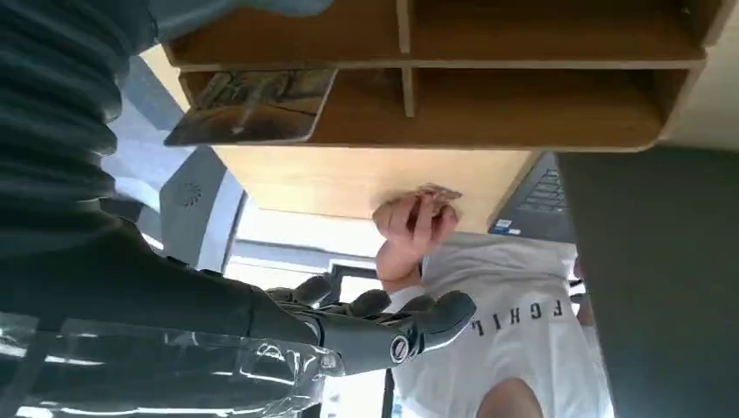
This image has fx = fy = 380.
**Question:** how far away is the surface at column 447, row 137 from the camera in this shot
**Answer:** roughly 6.2 inches

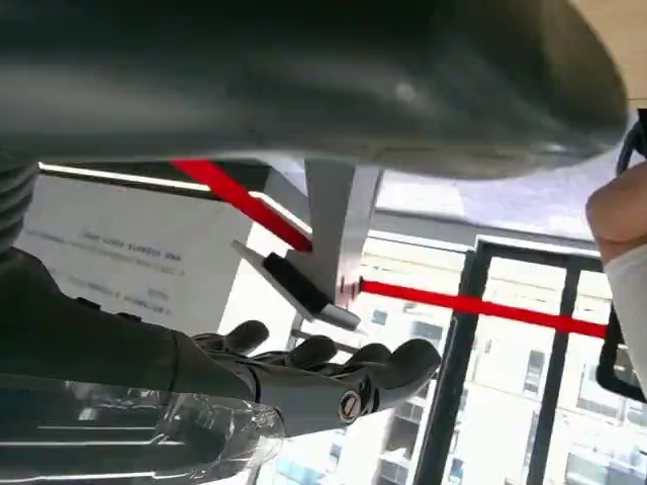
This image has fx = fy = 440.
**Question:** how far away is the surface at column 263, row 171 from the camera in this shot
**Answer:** roughly 133.2 inches

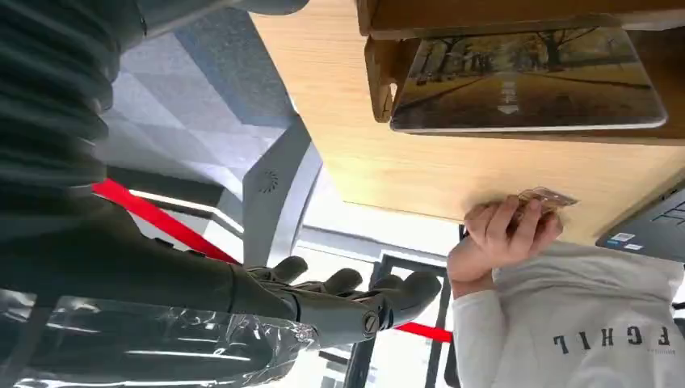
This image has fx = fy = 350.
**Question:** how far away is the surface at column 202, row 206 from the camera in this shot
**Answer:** roughly 128.4 inches

